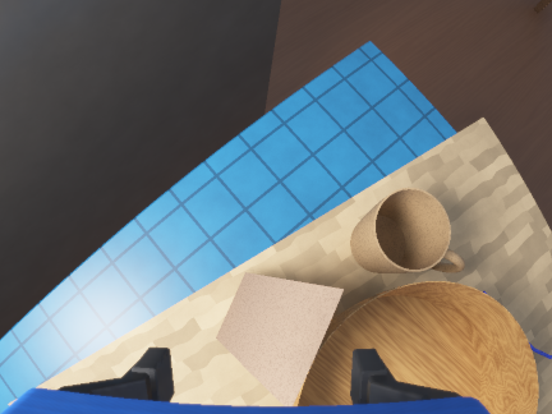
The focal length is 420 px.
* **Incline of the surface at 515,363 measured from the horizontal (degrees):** 85
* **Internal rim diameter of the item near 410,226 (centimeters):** 7
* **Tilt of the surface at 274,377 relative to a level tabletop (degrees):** 75
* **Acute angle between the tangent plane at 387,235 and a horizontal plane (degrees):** 0
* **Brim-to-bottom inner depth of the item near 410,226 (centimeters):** 10
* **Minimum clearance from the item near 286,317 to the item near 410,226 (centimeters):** 7
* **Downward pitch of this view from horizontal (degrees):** 77
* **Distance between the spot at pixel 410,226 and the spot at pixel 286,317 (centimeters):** 21
